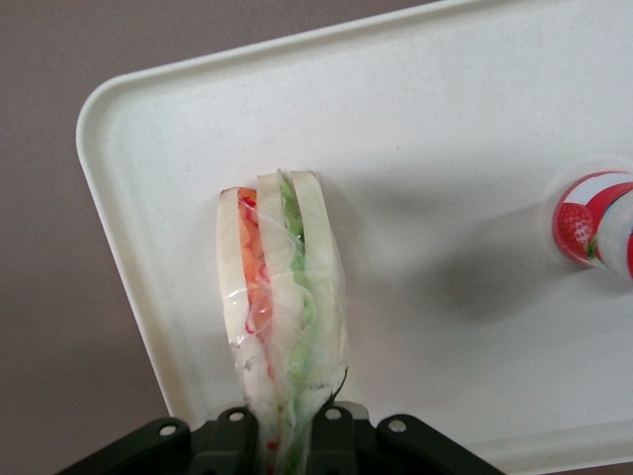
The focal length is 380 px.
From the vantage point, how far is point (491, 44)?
183 mm

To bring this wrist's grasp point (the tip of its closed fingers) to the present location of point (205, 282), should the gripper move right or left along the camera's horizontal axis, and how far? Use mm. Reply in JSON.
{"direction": "left", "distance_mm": 52}

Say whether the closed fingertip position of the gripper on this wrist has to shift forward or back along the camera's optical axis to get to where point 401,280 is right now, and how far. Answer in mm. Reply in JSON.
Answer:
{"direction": "forward", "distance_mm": 50}

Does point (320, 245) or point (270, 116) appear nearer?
point (320, 245)

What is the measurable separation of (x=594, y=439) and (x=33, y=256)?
35.2 centimetres

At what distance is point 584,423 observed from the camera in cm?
23.4

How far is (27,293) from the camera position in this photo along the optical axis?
22.3cm

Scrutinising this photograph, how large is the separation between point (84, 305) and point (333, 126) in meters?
0.176

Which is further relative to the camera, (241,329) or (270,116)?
(270,116)

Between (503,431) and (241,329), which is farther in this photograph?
(503,431)

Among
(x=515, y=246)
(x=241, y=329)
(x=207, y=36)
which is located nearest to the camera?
(x=241, y=329)

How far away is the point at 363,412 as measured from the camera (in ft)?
0.415

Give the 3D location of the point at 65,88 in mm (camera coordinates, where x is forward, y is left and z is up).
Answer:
(194, 129, 79)

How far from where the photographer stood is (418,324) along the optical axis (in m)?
0.220

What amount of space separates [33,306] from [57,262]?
33 millimetres

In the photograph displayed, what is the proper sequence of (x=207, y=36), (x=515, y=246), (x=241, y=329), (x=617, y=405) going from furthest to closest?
(x=617, y=405) → (x=515, y=246) → (x=207, y=36) → (x=241, y=329)

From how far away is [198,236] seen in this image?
209mm

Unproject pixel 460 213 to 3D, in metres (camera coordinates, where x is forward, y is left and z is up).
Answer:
(0.203, -0.075, 0.016)

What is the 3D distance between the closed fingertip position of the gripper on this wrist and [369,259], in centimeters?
7.5

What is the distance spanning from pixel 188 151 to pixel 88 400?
0.170m

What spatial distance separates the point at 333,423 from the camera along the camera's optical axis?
0.111m

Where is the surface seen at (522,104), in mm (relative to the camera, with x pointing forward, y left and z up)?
(189, -101, 69)

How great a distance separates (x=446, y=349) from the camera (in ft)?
0.733

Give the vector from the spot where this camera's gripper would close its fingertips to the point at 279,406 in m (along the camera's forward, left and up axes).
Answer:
(-0.044, 0.000, 0.001)

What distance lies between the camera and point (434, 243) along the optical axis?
208 mm

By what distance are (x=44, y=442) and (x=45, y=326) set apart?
0.083 meters

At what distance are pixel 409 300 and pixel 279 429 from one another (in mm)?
120
